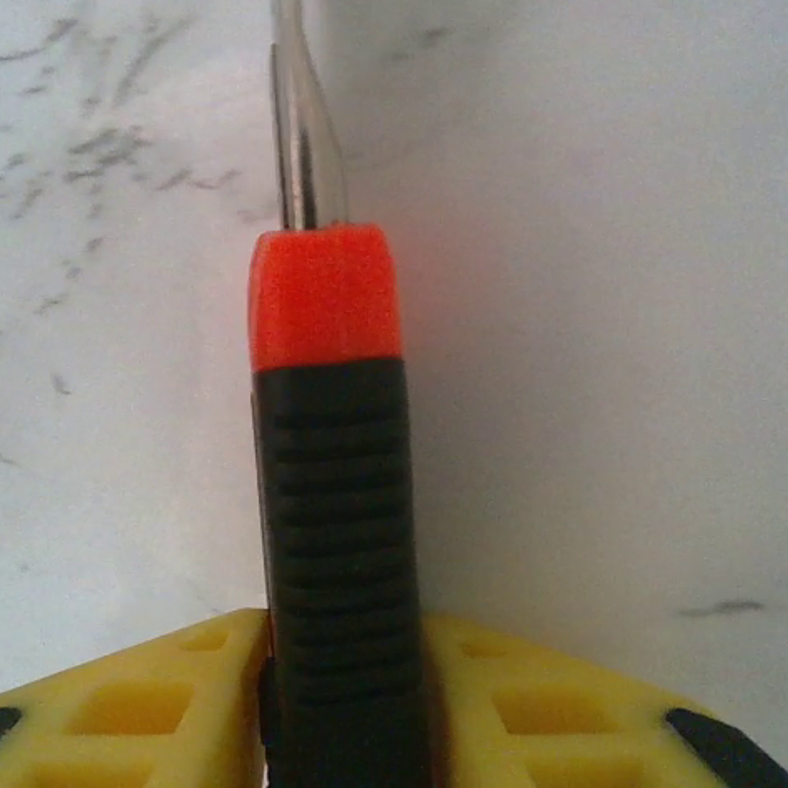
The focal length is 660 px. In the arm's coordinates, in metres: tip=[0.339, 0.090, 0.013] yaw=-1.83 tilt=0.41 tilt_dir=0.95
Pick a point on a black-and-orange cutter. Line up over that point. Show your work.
Black-and-orange cutter: at (327, 473)
Going straight down, the gripper lands at: (356, 632)
Error right in the picture ~ 0.006 m (measured parallel to the ground, though from here the point appears left of the landing spot)
Error up in the picture ~ 0.037 m
Picture right, in the arm's axes = (cos(yaw), sin(yaw)) = (cos(-1.83), sin(-1.83)) = (-0.256, -0.967)
Picture up, in the arm's axes = (-sin(yaw), cos(yaw)) = (0.967, -0.256)
Move = error right * picture right + error up * picture up = 0.006 * (-0.256, -0.967) + 0.037 * (0.967, -0.256) = (0.034, -0.015) m
Goal = tip + move = (0.339, 0.090) + (0.034, -0.015) = (0.373, 0.075) m
Distance to move = sqrt(0.034**2 + (-0.015)**2) = 0.037 m
Lined up already (within 0.02 m)? 0.037 >= 0.02, so no
